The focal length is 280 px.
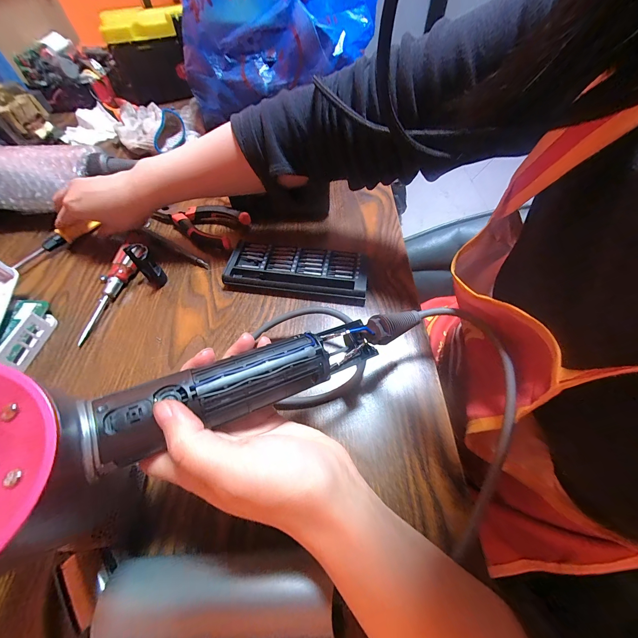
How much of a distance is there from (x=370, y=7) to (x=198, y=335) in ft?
1.76

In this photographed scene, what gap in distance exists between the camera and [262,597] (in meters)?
0.14

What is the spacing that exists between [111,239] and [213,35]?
31.1 centimetres

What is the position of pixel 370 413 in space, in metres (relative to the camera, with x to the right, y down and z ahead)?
(0.043, 0.079, 0.228)

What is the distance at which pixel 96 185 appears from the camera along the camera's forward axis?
291 mm

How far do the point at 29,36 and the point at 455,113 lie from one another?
3.809ft

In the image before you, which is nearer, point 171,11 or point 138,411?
point 138,411

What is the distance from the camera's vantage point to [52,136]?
47.5 centimetres

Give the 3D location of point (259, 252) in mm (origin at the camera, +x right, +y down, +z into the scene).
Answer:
(-69, -78, 320)

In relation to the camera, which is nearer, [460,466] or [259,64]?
[460,466]

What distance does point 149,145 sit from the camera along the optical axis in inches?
17.35

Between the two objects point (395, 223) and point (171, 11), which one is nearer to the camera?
point (395, 223)

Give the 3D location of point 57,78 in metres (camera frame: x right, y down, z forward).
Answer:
(-0.521, -0.479, 0.549)

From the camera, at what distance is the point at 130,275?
1.022 ft

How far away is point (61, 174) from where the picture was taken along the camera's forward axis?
0.33m

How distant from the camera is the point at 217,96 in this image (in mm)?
420

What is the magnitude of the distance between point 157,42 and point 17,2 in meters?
0.43

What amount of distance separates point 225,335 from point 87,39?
110.2 cm

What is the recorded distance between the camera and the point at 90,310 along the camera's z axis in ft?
0.97

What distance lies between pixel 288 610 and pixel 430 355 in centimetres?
20.4

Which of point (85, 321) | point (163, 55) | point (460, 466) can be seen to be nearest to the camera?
point (460, 466)

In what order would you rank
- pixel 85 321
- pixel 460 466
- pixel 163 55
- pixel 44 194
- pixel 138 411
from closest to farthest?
pixel 138 411 < pixel 460 466 < pixel 85 321 < pixel 44 194 < pixel 163 55

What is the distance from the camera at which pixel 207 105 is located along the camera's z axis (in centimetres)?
43.3
